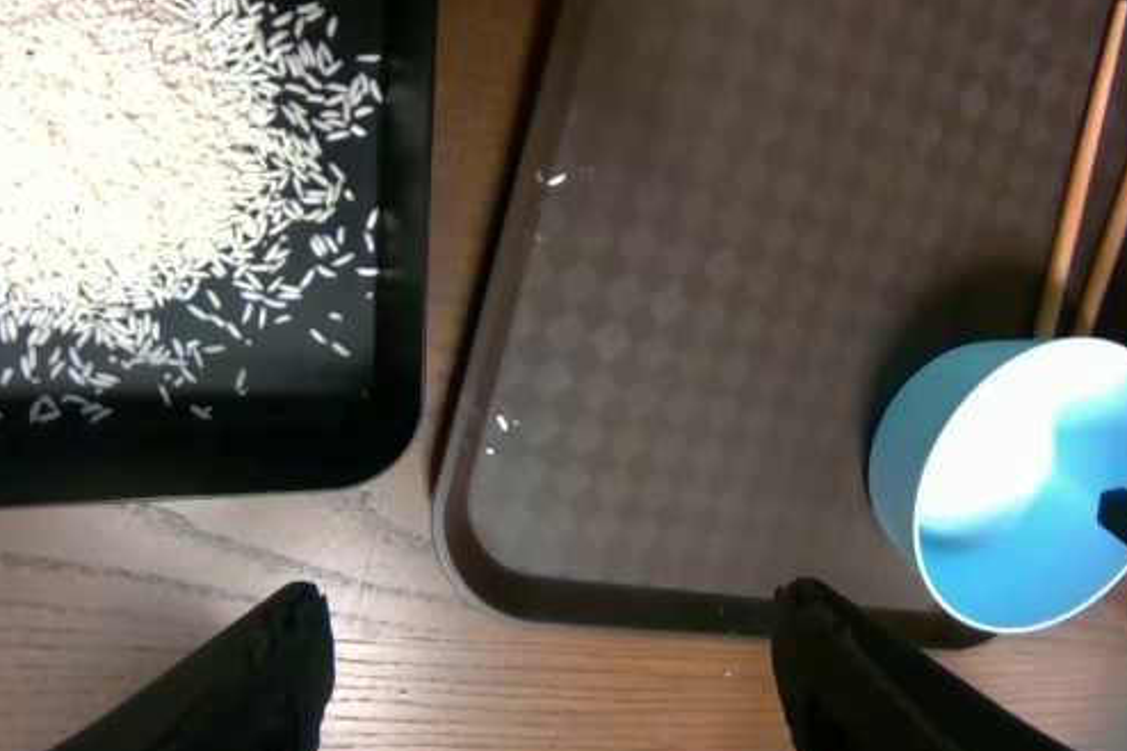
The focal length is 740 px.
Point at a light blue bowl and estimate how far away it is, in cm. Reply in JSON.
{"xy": [1030, 423], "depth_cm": 32.5}
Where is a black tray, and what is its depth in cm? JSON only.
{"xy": [320, 425], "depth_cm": 23.9}
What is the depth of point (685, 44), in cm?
25.2
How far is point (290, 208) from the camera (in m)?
0.225
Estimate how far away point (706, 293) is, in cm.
27.6
